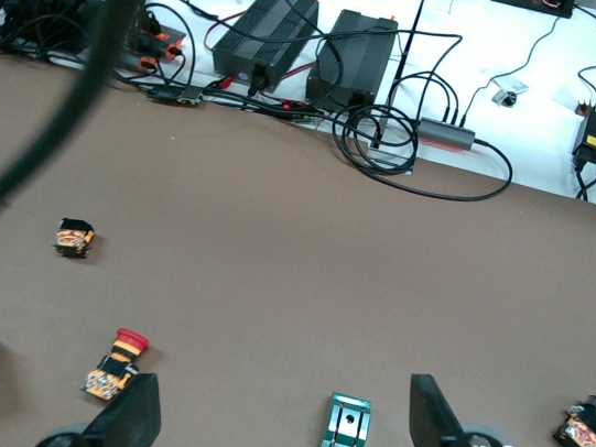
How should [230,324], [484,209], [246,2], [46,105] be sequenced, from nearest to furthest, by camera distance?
[230,324] < [484,209] < [46,105] < [246,2]

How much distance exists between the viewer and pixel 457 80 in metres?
0.848

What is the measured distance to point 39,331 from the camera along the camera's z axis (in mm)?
510

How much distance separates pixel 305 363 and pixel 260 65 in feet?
1.689

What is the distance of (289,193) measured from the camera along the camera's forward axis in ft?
2.127

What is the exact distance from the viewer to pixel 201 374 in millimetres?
486

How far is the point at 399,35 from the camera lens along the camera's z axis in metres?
0.923

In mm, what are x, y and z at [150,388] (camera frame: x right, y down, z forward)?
(-50, 56, 144)

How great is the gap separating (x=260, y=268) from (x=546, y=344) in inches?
15.08

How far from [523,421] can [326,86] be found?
570 millimetres

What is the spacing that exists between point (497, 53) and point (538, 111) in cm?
19.0

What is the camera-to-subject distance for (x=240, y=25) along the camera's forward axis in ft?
2.663

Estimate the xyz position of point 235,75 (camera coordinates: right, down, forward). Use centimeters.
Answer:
(-11.3, -26.8, 79.1)

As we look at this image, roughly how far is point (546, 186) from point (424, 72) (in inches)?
12.47

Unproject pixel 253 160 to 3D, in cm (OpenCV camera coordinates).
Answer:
(-6.9, -9.9, 68.5)

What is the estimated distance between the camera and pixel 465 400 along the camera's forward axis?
18.78 inches

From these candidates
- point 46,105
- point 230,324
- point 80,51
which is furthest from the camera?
point 80,51

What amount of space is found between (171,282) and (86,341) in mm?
117

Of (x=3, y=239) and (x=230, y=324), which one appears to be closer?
(x=230, y=324)

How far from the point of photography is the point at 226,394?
18.69 inches

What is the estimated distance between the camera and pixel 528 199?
65.9cm

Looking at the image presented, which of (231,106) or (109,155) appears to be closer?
(109,155)

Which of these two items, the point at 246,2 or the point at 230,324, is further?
the point at 246,2
